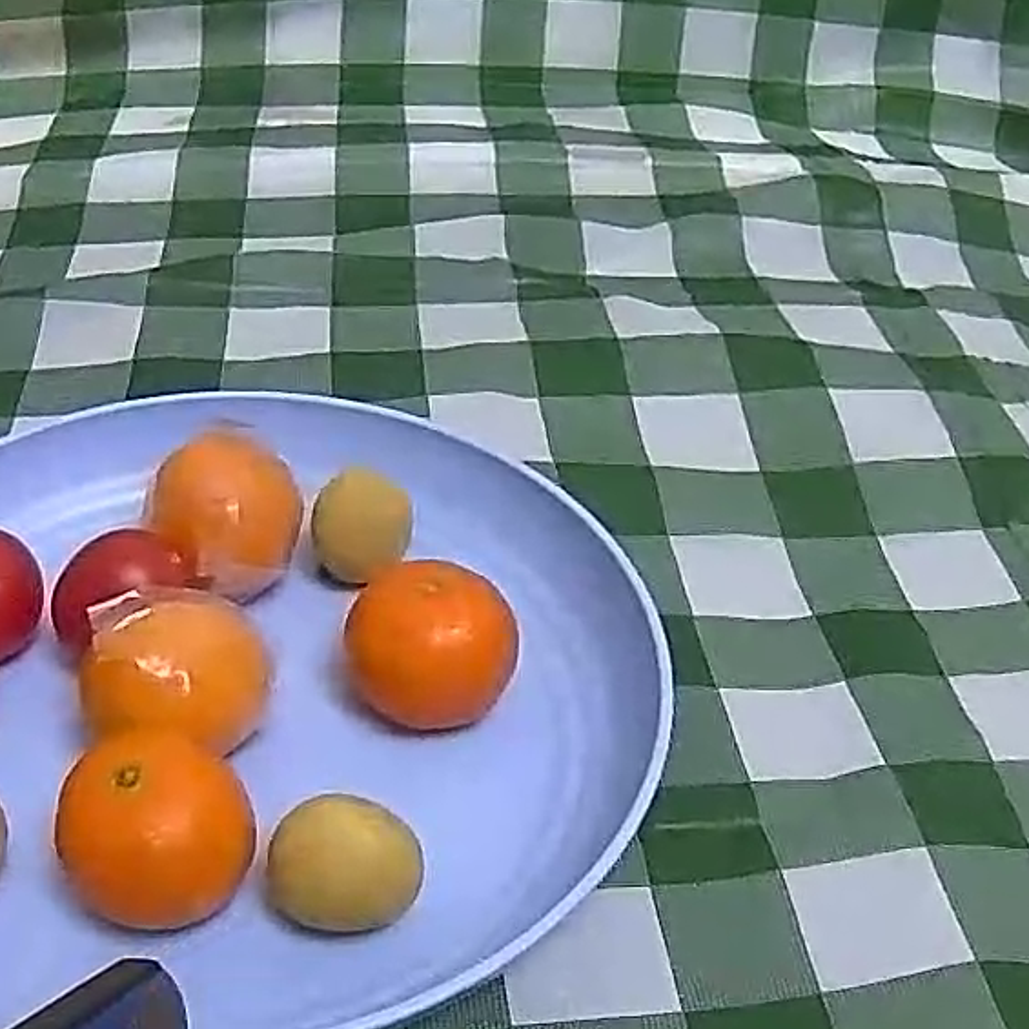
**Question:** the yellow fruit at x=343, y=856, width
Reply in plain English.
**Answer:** The breadth of the yellow fruit at x=343, y=856 is about 2.9 cm.

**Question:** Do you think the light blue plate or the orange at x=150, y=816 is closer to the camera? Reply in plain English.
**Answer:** In this photo, of the light blue plate and the orange at x=150, y=816, the one closer to the camera is the orange.

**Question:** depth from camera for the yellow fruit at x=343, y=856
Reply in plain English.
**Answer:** The photo places the yellow fruit at x=343, y=856 at a depth of 24.4 cm.

